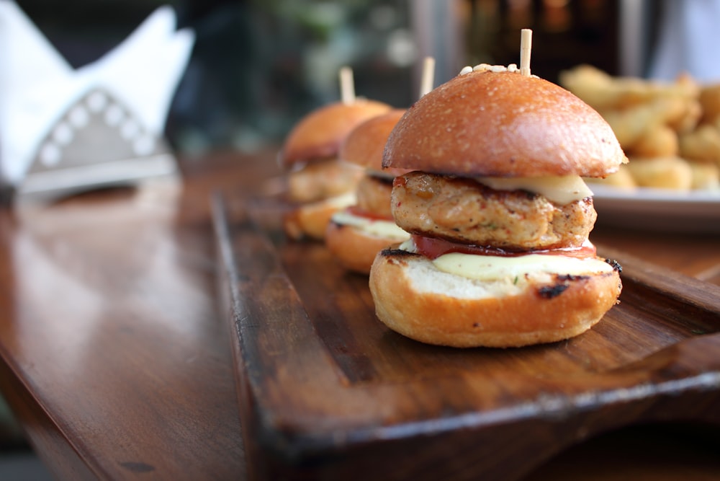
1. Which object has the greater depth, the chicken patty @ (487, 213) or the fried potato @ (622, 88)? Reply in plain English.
Of the pair the chicken patty @ (487, 213) and the fried potato @ (622, 88), the one farther out is the fried potato.
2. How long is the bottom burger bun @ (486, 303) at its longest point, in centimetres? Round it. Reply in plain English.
Along its longest axis, the bottom burger bun @ (486, 303) measures 7 centimetres.
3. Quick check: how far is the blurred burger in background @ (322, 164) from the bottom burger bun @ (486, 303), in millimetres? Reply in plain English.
Measured in 3D, the distance from the blurred burger in background @ (322, 164) to the bottom burger bun @ (486, 303) is 180 millimetres.
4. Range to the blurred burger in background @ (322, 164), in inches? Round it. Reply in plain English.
Relative to the camera, the blurred burger in background @ (322, 164) sits at a depth of 16 inches.
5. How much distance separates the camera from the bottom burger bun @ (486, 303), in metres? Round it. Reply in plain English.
In this image, the depth of the bottom burger bun @ (486, 303) is roughly 0.24 metres.
